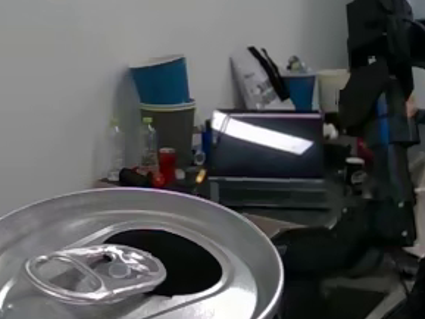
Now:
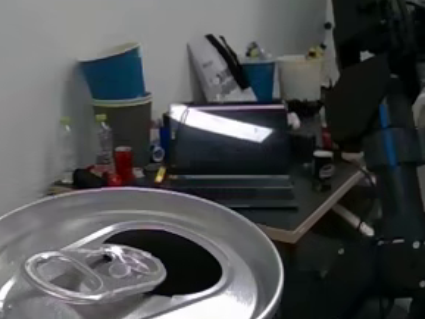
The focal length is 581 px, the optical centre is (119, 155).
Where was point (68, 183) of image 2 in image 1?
[114, 180]
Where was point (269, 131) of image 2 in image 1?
[305, 138]
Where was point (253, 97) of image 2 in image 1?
[292, 107]
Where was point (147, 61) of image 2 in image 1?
[192, 70]
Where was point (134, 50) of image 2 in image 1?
[180, 60]
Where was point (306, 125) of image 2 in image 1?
[343, 136]
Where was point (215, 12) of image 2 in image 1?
[258, 26]
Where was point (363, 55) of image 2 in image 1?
[371, 59]
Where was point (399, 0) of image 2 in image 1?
[397, 18]
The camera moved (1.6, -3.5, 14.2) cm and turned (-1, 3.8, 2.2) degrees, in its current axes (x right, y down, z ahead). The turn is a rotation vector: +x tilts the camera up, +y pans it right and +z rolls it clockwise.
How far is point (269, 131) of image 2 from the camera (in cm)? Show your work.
In image 1: (305, 138)
Lens distortion: small
Without the rotation = (305, 138) rotated by (1, -3.8, -2.2) degrees = (263, 122)
Shift in y = 122 - 131 = -9 px, too small to triangulate
Depth by eye ≈ 173.8 cm
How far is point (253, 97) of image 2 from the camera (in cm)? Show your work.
In image 1: (292, 107)
Lens distortion: small
Without the rotation = (292, 107) rotated by (1, -3.8, -2.2) degrees = (249, 92)
Shift in y = 92 - 97 = -5 px, too small to triangulate
Depth by eye ≈ 251.7 cm
